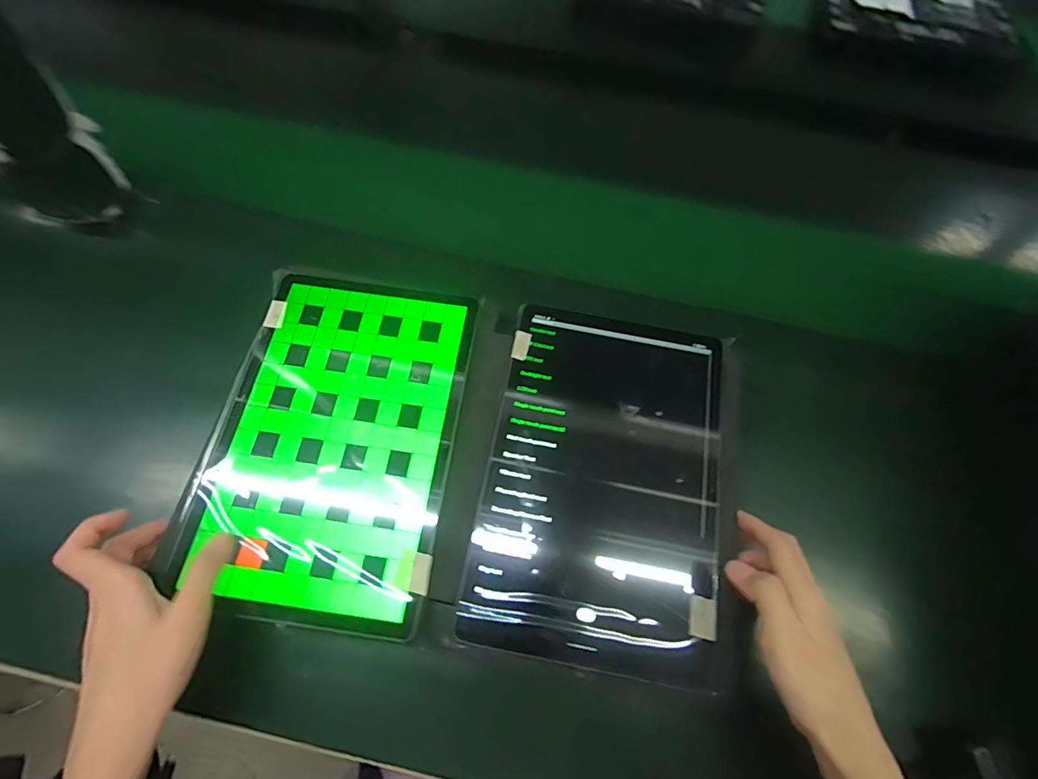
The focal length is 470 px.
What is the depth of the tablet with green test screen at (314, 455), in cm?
34.4
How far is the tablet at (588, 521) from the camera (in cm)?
34.3
